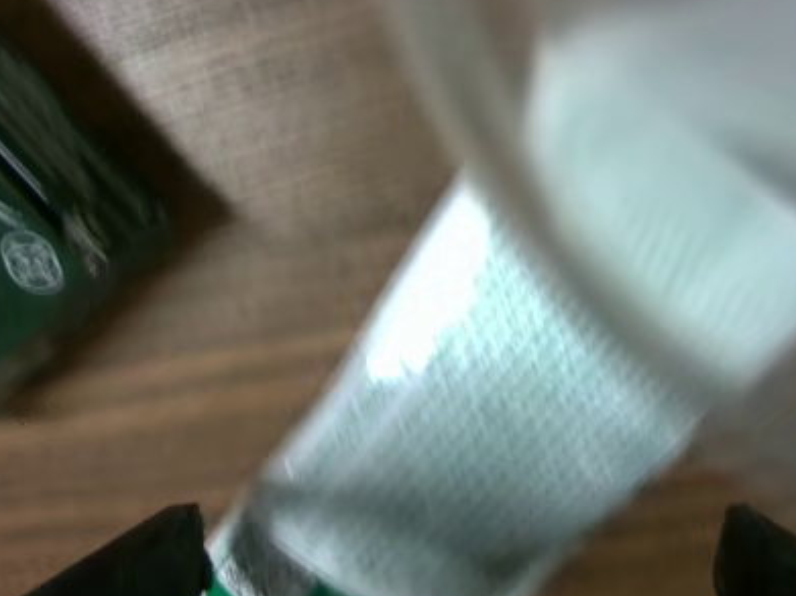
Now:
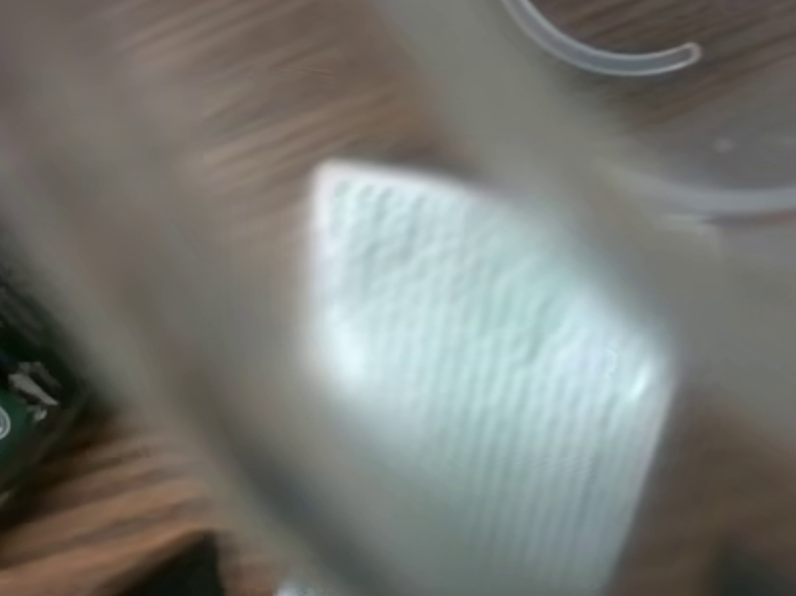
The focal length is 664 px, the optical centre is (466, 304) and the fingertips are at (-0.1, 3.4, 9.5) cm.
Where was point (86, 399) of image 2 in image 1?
[127, 262]
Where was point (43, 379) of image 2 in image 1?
[95, 233]
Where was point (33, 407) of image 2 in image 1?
[85, 260]
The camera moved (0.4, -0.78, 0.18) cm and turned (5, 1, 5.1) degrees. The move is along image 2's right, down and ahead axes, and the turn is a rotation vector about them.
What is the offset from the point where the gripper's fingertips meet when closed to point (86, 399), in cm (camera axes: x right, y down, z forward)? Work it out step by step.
Match in image 1: (127, 262)
Lens distortion: small
Without the rotation = (127, 262) rotated by (-5, -1, -5.1) degrees = (112, 351)
Disparity in y = 351 - 399 = -48 px
Pixels from centre = 351 - 304 = 47 px
Depth = (focal length · move down - pixels from centre · move ahead) / disparity = (664 · (-0.78) - 47 · 0.18) / (-48) = (-517.92 - 8.46) / (-48) = -526.38 / (-48) = 11.0 cm
Right of the camera = (x - centre x) · depth / focal length = (86 - 466) · 11.0 / 664 = -6.3 cm
Down from the camera = (y - centre y) · depth / focal length = (399 - 304) · 11.0 / 664 = 1.6 cm
From the fingertips = (right, down, depth) - fingertips = (-6.3, 1.6, 11.0) - (-0.1, 3.4, 9.5) = (-6.2, -1.8, 1.5) cm
Between the fingers? no
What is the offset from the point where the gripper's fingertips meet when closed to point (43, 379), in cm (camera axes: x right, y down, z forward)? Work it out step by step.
Match in image 1: (95, 233)
Lens distortion: small
Without the rotation = (95, 233) rotated by (-5, -1, -5.1) degrees = (79, 325)
Disparity in y = 325 - 379 = -54 px
Pixels from centre = 325 - 304 = 21 px
Depth = (focal length · move down - pixels from centre · move ahead) / disparity = (664 · (-0.78) - 21 · 0.18) / (-54) = (-517.92 - 3.78) / (-54) = -521.7 / (-54) = 9.7 cm
Right of the camera = (x - centre x) · depth / focal length = (43 - 466) · 9.7 / 664 = -6.2 cm
Down from the camera = (y - centre y) · depth / focal length = (379 - 304) · 9.7 / 664 = 1.1 cm
From the fingertips = (right, down, depth) - fingertips = (-6.2, 1.1, 9.7) - (-0.1, 3.4, 9.5) = (-6.1, -2.3, 0.2) cm
Between the fingers? no
